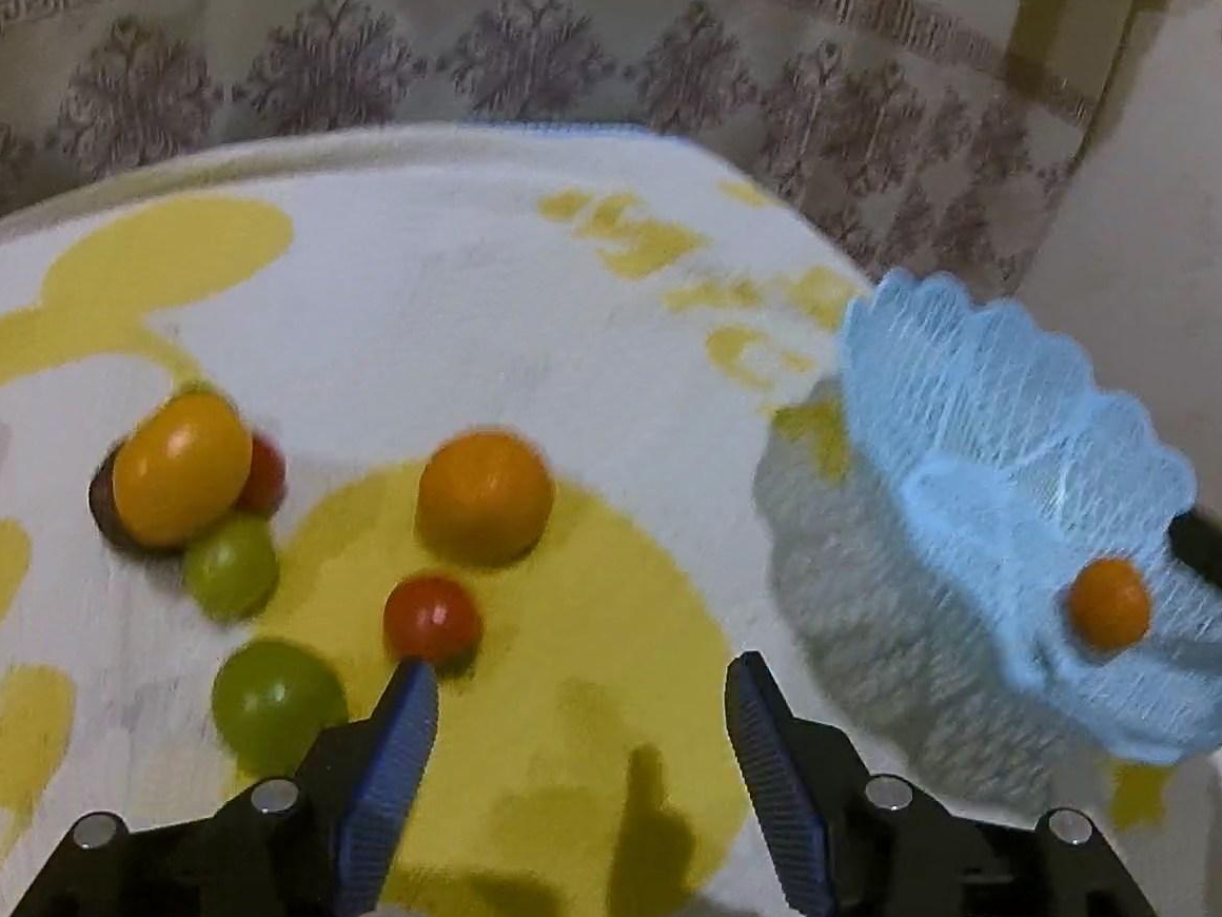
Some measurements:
What distance separates the red tomato seen at (x=432, y=622) from the scalloped blue lattice basket seen at (x=1018, y=474)? Tell me briefly.
=> Roughly 26.3 centimetres in a straight line.
How wide should I open the fingers to get around the orange fruit seen at (x=485, y=488)? Answer in a sentence.
=> My estimate is 3.9 centimetres.
Which is at a greater distance from the camera, the scalloped blue lattice basket or the red tomato seen at (x=432, y=622)? Tell me briefly.
=> The scalloped blue lattice basket.
